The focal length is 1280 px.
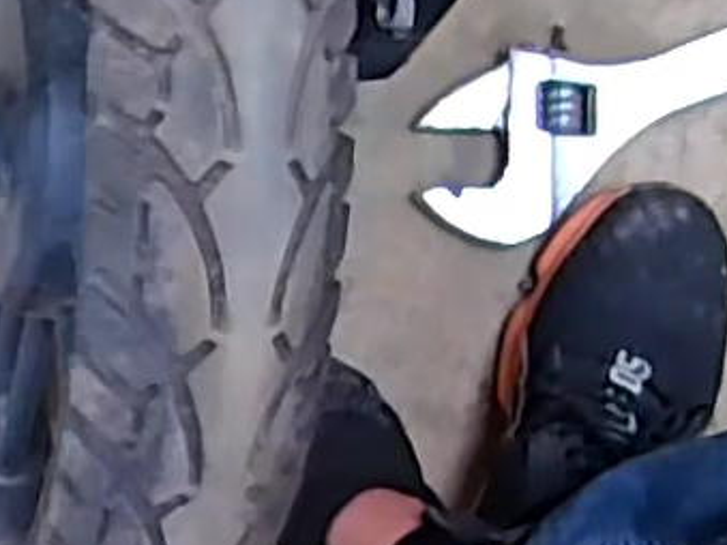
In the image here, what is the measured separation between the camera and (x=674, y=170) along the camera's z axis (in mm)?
665

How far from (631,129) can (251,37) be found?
0.408 meters

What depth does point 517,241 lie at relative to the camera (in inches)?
25.08

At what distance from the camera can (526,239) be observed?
645 millimetres

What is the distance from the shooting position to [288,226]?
0.281 meters

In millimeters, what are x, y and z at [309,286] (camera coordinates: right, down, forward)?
(-12, 3, 291)

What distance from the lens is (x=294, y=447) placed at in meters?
0.309

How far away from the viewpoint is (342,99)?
294 millimetres

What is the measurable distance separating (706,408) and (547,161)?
5.66 inches

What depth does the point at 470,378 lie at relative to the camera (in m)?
0.656

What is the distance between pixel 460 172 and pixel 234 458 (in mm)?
399

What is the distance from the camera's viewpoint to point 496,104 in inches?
25.41

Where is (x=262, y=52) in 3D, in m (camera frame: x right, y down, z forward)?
(-0.021, -0.047, 0.273)

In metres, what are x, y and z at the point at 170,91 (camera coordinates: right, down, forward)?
(-0.041, -0.038, 0.272)

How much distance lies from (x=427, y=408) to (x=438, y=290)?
0.061m

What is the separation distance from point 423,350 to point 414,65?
0.485ft

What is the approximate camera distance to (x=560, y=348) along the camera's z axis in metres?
0.588
